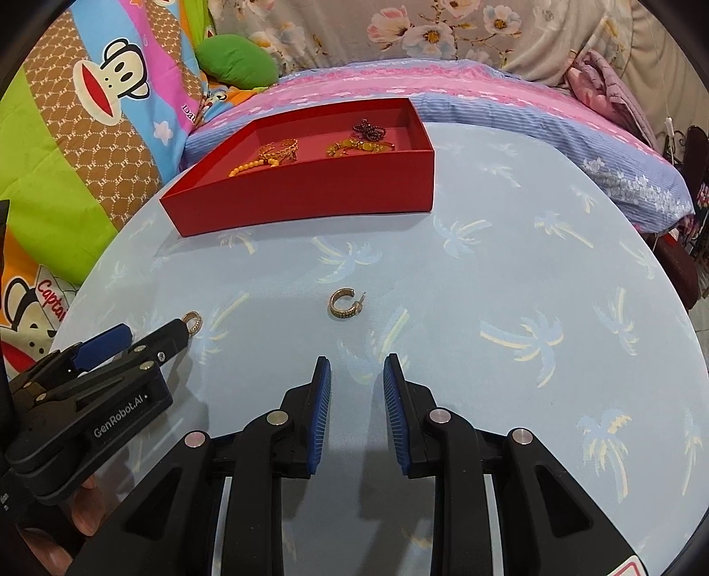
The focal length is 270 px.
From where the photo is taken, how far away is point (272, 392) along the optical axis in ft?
0.416

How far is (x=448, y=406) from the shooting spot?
0.111m

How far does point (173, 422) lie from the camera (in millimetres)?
120

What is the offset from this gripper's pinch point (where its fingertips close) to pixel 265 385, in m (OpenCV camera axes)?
(-0.047, 0.008, 0.001)

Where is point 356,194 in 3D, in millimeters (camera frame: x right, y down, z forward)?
(1, -75, 190)

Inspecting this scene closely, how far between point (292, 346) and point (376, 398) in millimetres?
53

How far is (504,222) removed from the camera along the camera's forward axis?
18.2cm

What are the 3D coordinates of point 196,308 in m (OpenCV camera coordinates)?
(-0.112, 0.007, 0.171)

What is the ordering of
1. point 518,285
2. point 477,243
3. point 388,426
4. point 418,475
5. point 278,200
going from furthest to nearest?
point 278,200, point 477,243, point 518,285, point 388,426, point 418,475

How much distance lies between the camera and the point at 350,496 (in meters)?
0.093

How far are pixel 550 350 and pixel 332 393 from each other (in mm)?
115

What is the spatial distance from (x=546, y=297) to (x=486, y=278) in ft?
0.133

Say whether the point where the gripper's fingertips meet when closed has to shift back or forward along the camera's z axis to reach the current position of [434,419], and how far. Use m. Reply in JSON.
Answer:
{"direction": "back", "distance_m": 0.054}

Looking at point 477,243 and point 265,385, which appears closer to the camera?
point 265,385

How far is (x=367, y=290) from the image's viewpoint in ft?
0.521

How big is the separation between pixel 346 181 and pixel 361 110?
236 mm

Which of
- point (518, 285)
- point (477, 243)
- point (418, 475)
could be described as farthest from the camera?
point (477, 243)

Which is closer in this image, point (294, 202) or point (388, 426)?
point (388, 426)

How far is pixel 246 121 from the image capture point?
0.411 meters

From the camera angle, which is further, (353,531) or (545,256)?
(545,256)

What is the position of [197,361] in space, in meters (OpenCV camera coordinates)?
(-0.096, 0.038, 0.143)

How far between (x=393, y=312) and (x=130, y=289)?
245mm

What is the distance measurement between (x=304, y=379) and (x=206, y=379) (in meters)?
0.060

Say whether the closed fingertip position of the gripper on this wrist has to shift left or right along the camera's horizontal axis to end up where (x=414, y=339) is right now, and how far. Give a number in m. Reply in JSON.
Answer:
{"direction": "right", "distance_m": 0.029}

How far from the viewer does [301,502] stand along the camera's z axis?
92mm

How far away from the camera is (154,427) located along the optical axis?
4.61 inches

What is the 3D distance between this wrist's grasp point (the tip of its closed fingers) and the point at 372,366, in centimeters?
0.8
